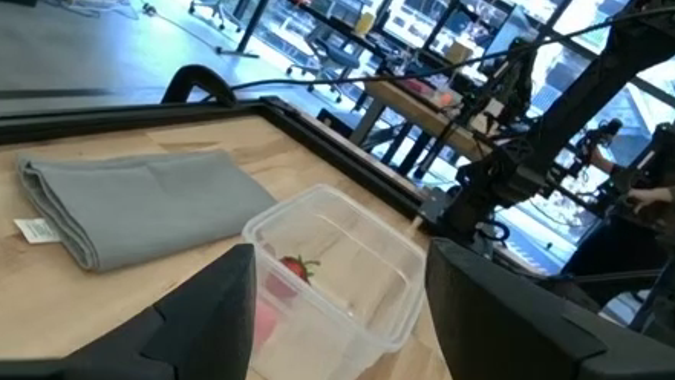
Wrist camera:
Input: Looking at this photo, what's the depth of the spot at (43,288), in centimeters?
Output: 28.9 cm
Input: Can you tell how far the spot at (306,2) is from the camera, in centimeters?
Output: 361.9 cm
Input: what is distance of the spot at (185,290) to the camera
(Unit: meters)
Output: 0.079 m
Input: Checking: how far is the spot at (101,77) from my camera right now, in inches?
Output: 103.7 in
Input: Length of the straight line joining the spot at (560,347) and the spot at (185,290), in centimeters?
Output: 5.4 cm
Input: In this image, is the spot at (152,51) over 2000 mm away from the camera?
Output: yep
